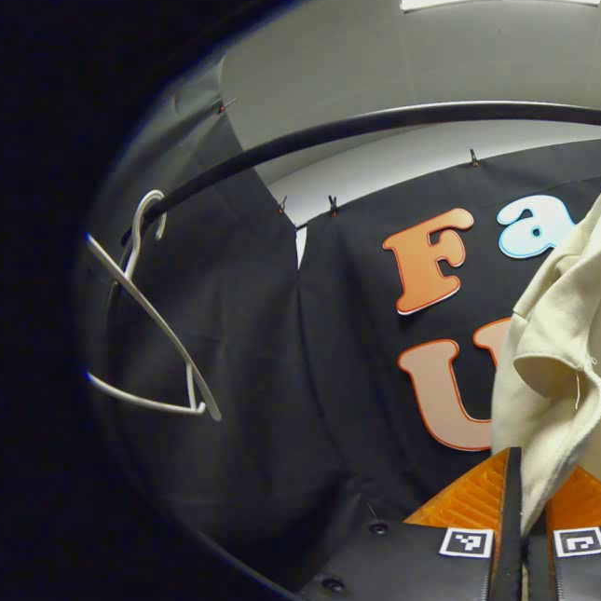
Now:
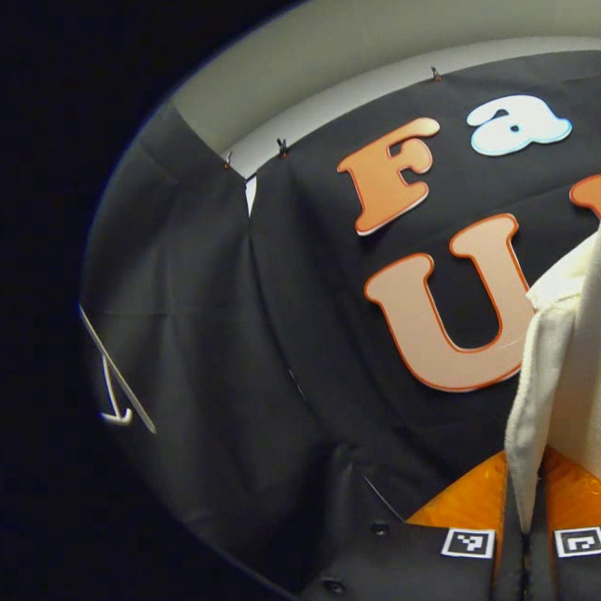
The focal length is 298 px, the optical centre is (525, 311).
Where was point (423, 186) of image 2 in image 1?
[456, 280]
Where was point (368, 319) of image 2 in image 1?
[397, 383]
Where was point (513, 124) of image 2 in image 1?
[536, 227]
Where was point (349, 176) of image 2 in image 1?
[393, 255]
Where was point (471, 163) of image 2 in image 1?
[498, 263]
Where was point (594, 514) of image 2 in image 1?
on the gripper
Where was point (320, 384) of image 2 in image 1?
[346, 427]
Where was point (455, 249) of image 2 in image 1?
[477, 340]
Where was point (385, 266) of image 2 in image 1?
[418, 345]
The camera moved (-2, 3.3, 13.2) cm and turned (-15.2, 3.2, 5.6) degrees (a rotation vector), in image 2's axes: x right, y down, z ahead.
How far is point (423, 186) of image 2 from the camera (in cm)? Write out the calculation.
Same point in image 1: (456, 280)
Lens distortion: too large to triangulate
Depth: about 54.9 cm
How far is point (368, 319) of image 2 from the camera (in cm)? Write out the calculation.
Same point in image 1: (397, 383)
Lens distortion: too large to triangulate
Depth: about 52.8 cm
